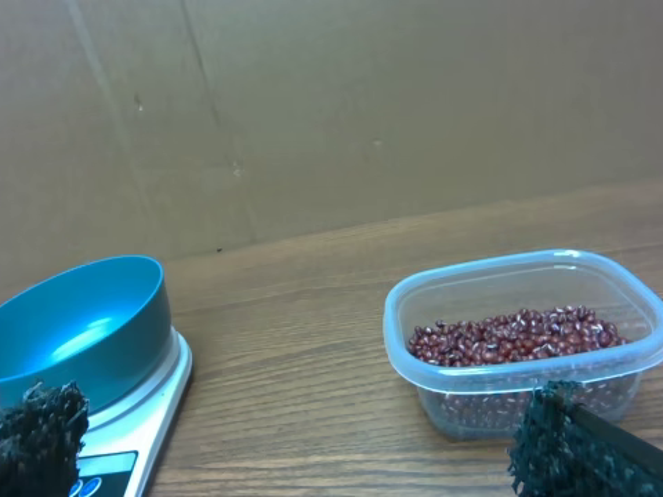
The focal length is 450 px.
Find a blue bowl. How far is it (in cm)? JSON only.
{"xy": [79, 330], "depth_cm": 43.2}
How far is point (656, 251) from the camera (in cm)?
41.4
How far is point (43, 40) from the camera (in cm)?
54.7
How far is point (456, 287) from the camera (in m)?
0.336
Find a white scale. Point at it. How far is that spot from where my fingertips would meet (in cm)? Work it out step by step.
Where the fingertips would meet: at (306, 411), depth ≈ 9.5 cm
White scale: at (131, 425), depth ≈ 33.8 cm
Ahead = object depth - fingertip depth = 33.8 - 9.5 = 24.3 cm
Right of the fingertips ≈ -13.3 cm
Down from the fingertips ≈ 10.1 cm
Straight-line distance = sqrt(ahead^2 + right^2 + down^2) = sqrt(24.3^2 + (-13.3)^2 + 10.1^2) = 29.5 cm
